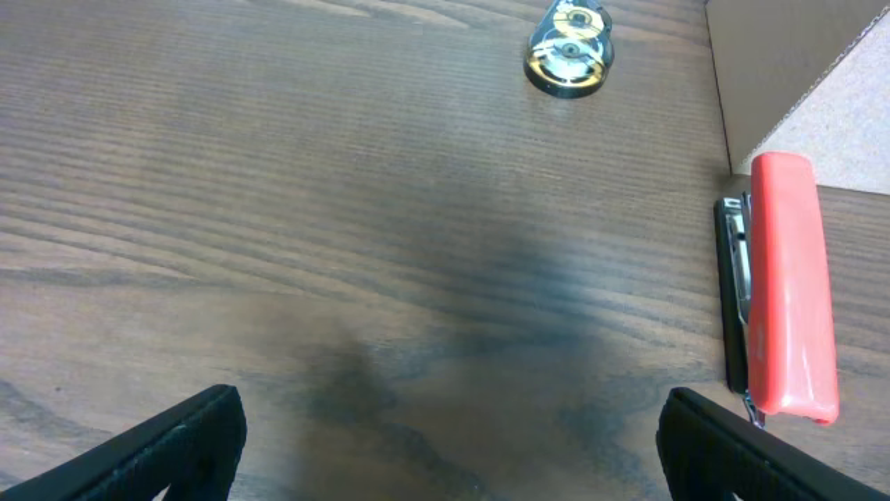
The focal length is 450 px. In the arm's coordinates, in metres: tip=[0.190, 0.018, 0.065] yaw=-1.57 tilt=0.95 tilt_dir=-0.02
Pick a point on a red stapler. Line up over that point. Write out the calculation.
Red stapler: pixel (771, 237)
Going straight down, the gripper lands at: (439, 445)
Error right in the picture ≈ 0.120 m
Error up in the picture ≈ 0.068 m
Picture right, in the arm's axes = (cos(yaw), sin(yaw)) = (cos(-1.57), sin(-1.57)) = (0.001, -1.000)
Picture up, in the arm's axes = (-sin(yaw), cos(yaw)) = (1.000, 0.001)
Move = error right × picture right + error up × picture up = 0.120 × (0.001, -1.000) + 0.068 × (1.000, 0.001) = (0.068, -0.120) m
New position = tip + move = (0.190, 0.018) + (0.068, -0.120) = (0.258, -0.102) m
Distance to move = √(0.068² + (-0.120)²) = 0.138 m
Already lined up (within 0.02 m)? 0.138 ≥ 0.02, so no
